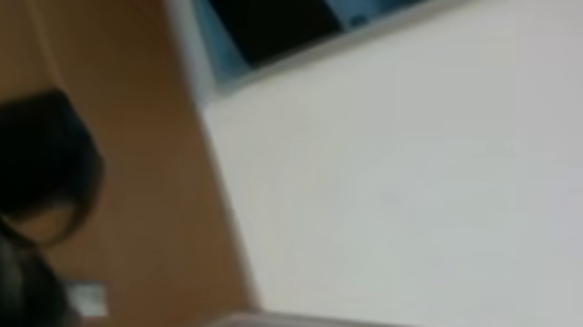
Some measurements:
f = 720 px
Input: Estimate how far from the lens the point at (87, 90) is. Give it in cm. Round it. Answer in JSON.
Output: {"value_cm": 105}
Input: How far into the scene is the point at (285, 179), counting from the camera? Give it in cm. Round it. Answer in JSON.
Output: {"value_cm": 106}
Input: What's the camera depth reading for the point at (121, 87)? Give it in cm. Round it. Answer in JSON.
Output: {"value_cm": 109}
